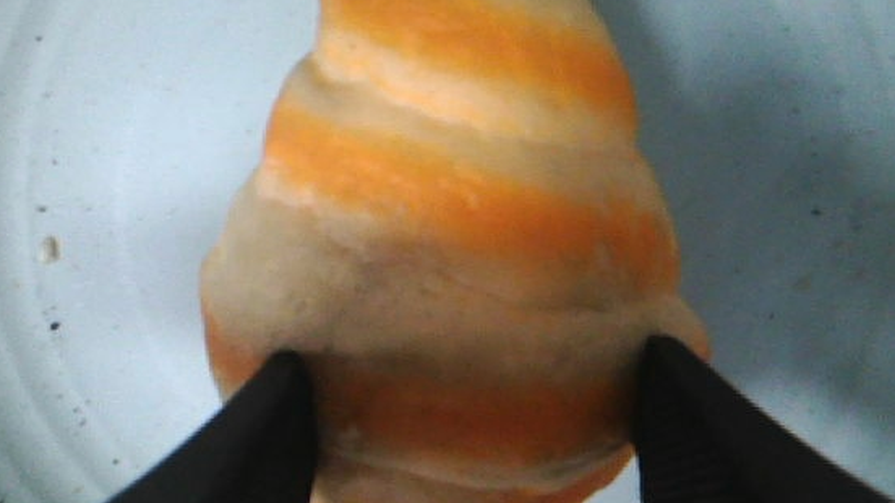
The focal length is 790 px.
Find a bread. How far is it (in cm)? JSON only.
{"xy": [449, 232], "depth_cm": 10.7}
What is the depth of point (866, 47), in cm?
14.9
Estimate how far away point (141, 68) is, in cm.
15.0
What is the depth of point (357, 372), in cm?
10.7
